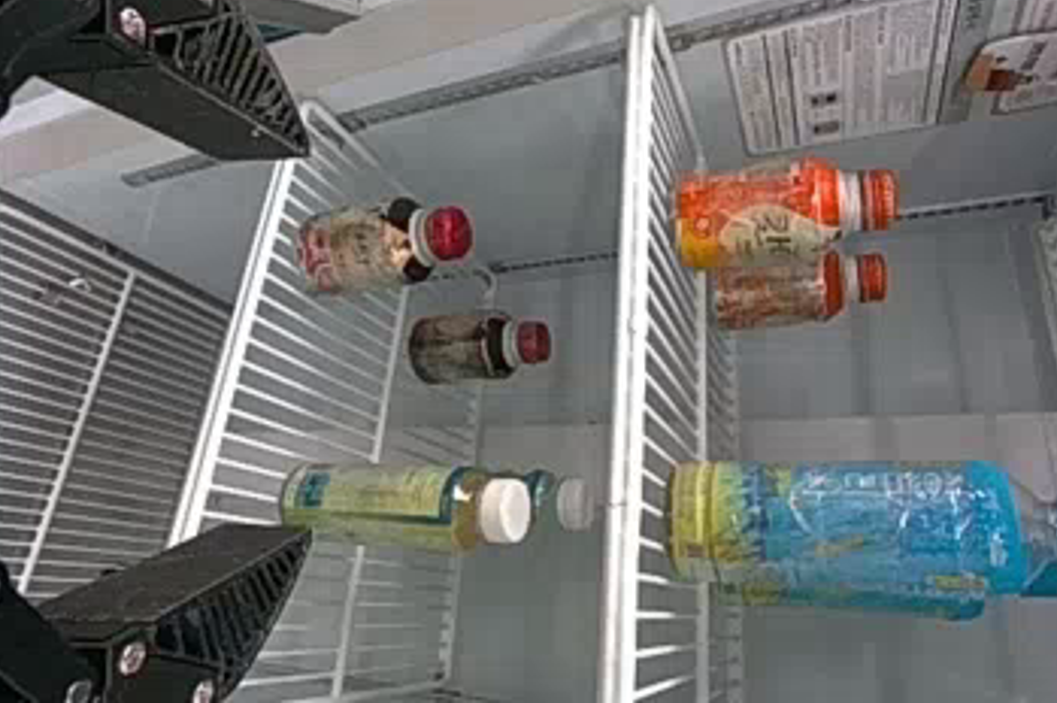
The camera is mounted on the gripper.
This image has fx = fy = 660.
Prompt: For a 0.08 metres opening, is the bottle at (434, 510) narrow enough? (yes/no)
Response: Yes.

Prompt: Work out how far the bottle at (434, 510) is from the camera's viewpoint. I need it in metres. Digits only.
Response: 0.419

